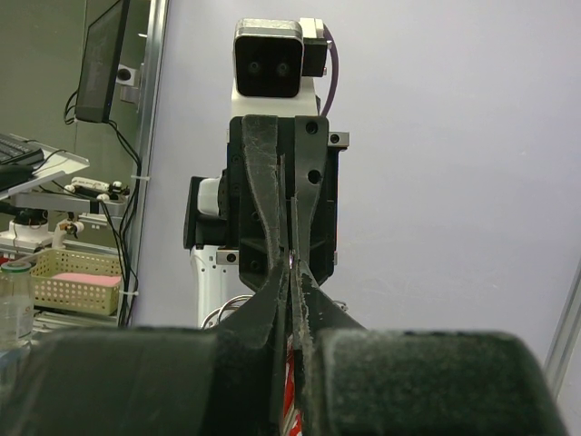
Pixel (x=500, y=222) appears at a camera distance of 31 in.
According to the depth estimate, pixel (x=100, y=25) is 27 in from the camera.
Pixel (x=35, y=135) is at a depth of 92 in.
